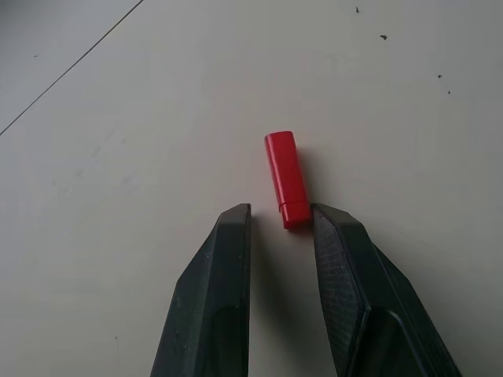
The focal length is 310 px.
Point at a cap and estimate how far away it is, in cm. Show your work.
Location: (287, 180)
Edge pixels: (277, 132), (299, 227)
Size in pixels = sqrt((299 - 277)**2 + (227 - 132)**2) = 98 px
Real size ~ 3.2 cm
Distance from the camera = focal length * real size / size in pixels = 310 * 3.2 / 98 = 10.1 cm
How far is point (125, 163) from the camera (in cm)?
12.0
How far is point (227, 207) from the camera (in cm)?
10.6
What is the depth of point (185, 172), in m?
0.114
